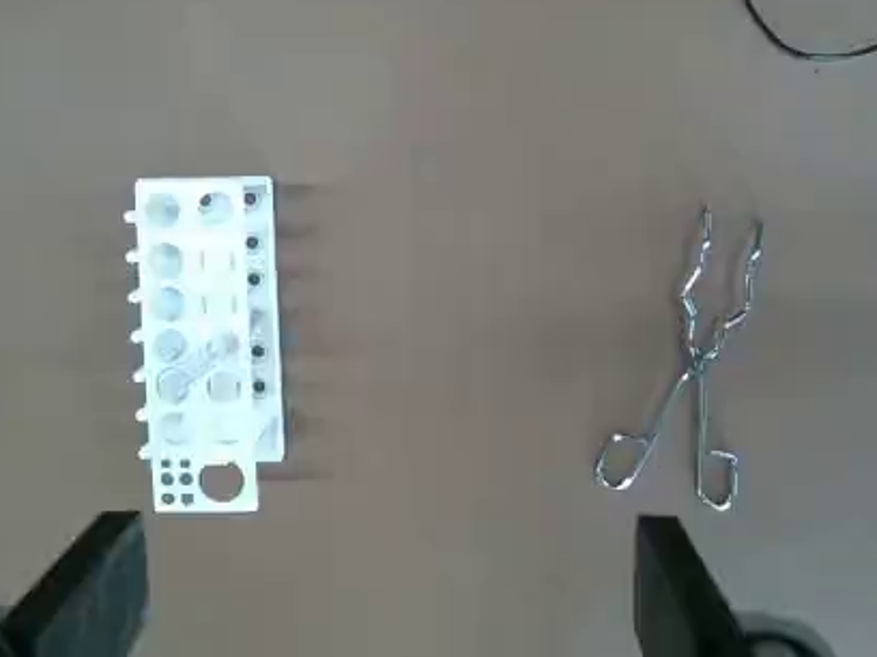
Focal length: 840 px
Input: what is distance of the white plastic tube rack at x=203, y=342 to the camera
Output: 548 mm from the camera.
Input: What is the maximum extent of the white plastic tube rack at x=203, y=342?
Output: That's around 221 mm.
